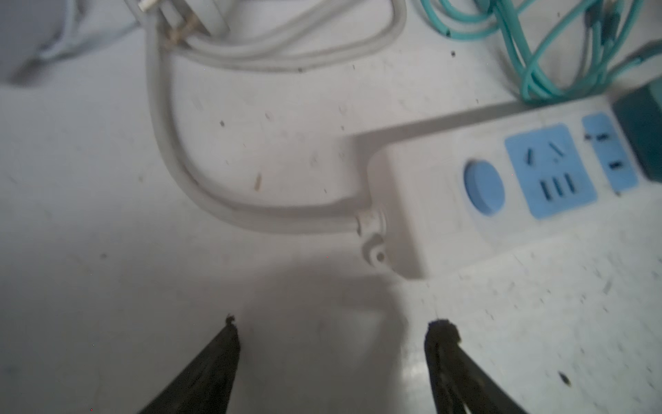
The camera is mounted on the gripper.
How far is point (266, 40) from where the picture was taken? Reply in plain English.
The distance from the camera to point (266, 40) is 12.4 cm.
how far past point (187, 230) is point (552, 241), depth-wise
Reply in plain English.
The depth of point (552, 241) exceeds that of point (187, 230) by 2.1 cm.
I want to know how far point (81, 258) is from point (187, 230). Reply in plain English.
The straight-line distance between point (81, 258) and point (187, 230) is 4.2 cm.
In this picture, how far from the camera is point (157, 94)? Reply in plain English.
The distance from the camera to point (157, 94) comes out to 11.2 cm.
